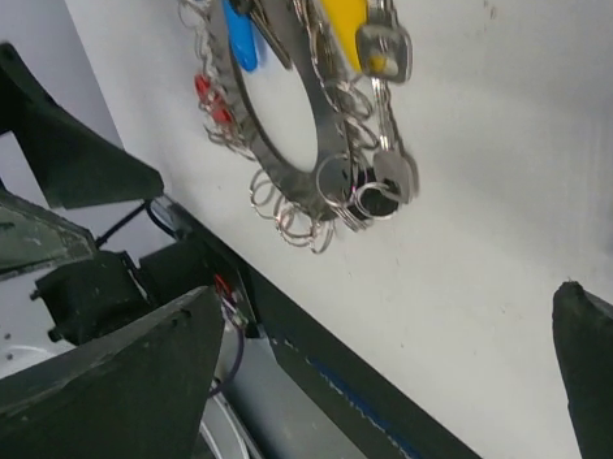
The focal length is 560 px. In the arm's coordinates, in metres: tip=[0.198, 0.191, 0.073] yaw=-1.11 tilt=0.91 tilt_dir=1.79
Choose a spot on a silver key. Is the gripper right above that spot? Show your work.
Silver key: pixel (384, 47)
Where the gripper would land: (530, 210)
Error right in the image ≈ -0.070 m
Error up in the image ≈ 0.032 m
Image right, in the arm's axes = (cos(yaw), sin(yaw)) = (cos(-1.11), sin(-1.11)) = (0.445, -0.896)
Image up, in the arm's axes = (-sin(yaw), cos(yaw)) = (0.896, 0.445)
Move = error right · image right + error up · image up = -0.070 · (0.445, -0.896) + 0.032 · (0.896, 0.445) = (-0.002, 0.077) m
New position = tip + move = (0.198, 0.191) + (-0.002, 0.077) = (0.196, 0.268) m
Length of the move = √((-0.002)² + 0.077²) = 0.077 m
Lined up (within 0.02 m)? 0.077 ≥ 0.02, so no
